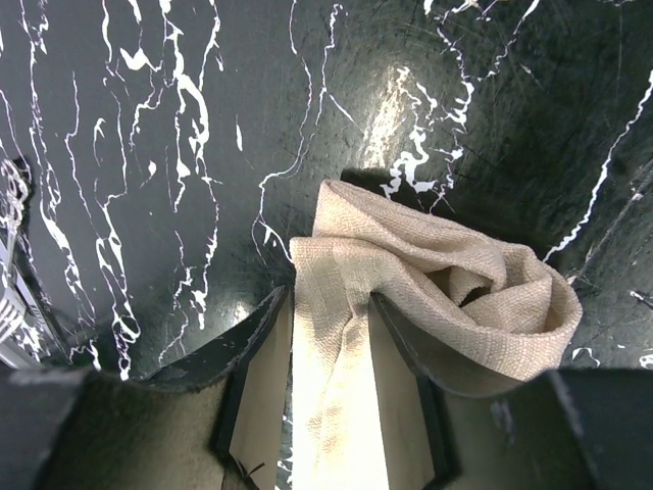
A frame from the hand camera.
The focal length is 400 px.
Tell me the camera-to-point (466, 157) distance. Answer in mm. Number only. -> 123
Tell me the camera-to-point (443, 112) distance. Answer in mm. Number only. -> 121
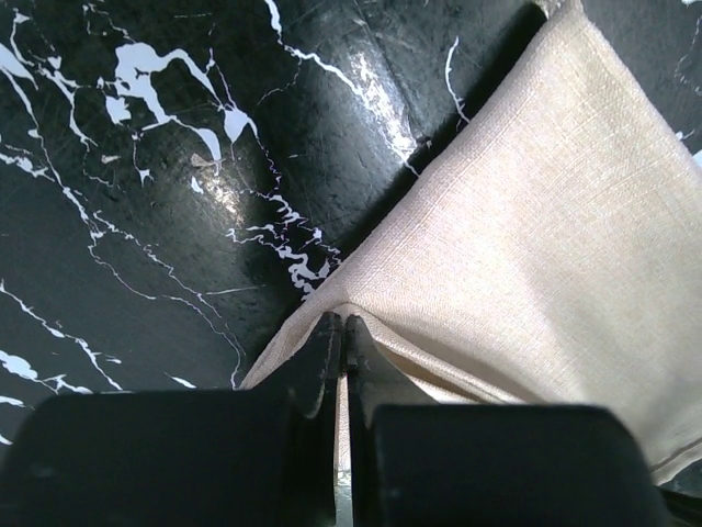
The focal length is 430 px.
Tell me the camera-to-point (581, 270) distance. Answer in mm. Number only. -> 174
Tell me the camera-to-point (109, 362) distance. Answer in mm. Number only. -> 168
